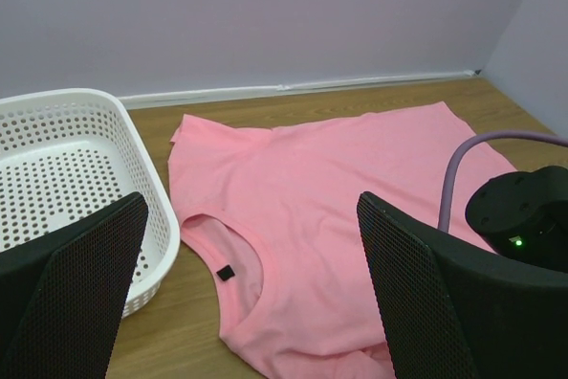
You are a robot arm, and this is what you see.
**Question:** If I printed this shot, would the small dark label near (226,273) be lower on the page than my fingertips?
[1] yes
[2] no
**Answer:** 1

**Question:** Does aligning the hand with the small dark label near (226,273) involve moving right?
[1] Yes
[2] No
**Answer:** 2

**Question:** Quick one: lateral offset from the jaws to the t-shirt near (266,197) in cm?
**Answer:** 0.7 cm right

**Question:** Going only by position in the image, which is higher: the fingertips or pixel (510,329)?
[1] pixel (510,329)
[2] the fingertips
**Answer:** 2

